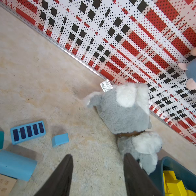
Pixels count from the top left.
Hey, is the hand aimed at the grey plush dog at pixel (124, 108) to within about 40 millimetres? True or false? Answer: false
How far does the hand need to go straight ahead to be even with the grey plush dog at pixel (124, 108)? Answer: around 17.5 centimetres
